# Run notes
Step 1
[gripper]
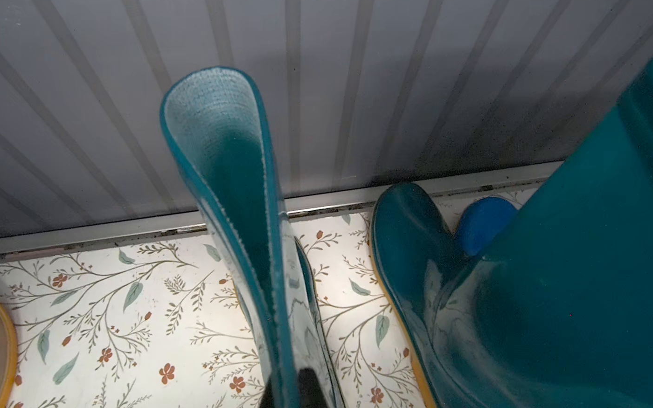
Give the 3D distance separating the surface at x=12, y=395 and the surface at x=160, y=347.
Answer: They're about 148 millimetres apart.
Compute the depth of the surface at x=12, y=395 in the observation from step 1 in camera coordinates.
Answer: That's 277 millimetres.
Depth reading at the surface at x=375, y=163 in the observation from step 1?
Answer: Maybe 418 millimetres.
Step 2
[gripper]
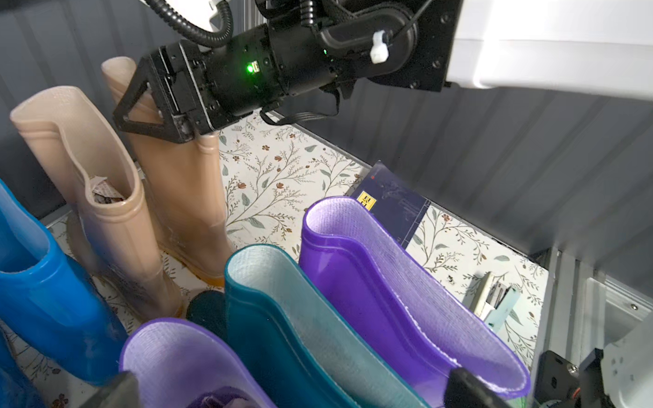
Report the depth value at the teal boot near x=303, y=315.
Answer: Close to 183 millimetres.
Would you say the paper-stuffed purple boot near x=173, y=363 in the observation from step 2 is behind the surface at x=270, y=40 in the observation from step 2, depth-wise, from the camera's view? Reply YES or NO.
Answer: NO.
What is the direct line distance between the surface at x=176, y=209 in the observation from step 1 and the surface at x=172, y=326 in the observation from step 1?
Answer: I'd say 150 millimetres.
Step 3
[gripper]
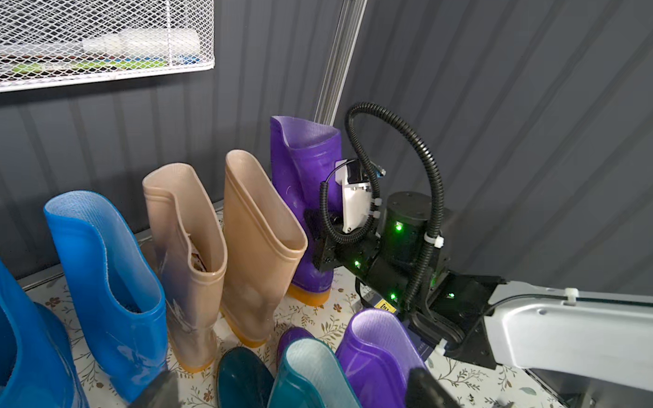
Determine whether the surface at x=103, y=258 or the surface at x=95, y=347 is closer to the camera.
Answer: The closer one is the surface at x=103, y=258.
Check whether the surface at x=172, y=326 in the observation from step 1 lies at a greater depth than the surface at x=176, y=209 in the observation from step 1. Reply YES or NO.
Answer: NO.
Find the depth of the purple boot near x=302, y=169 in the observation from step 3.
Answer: Depth: 404 millimetres.
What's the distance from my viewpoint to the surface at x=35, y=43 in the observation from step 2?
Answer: Around 373 millimetres.
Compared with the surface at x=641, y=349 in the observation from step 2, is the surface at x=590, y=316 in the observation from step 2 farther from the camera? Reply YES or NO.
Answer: YES.
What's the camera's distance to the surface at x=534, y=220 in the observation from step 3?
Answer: Maybe 586 millimetres.
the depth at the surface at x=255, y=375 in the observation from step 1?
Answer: The surface at x=255, y=375 in the observation from step 1 sits about 309 millimetres away.
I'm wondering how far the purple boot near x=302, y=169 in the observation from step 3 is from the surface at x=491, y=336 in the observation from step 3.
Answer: About 256 millimetres apart.
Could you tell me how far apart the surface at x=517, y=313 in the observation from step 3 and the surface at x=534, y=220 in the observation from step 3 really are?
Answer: ~366 millimetres
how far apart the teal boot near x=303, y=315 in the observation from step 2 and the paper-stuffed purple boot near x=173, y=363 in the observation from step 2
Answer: I'd say 88 millimetres.
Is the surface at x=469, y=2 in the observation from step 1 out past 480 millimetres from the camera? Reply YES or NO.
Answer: NO.
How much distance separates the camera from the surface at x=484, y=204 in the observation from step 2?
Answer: Estimated at 665 millimetres.
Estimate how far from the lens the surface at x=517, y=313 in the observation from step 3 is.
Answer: Its depth is about 281 millimetres.
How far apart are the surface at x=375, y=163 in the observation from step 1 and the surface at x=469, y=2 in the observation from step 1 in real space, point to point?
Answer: About 191 millimetres, straight-line.
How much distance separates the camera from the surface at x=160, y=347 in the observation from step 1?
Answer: Its depth is about 312 millimetres.
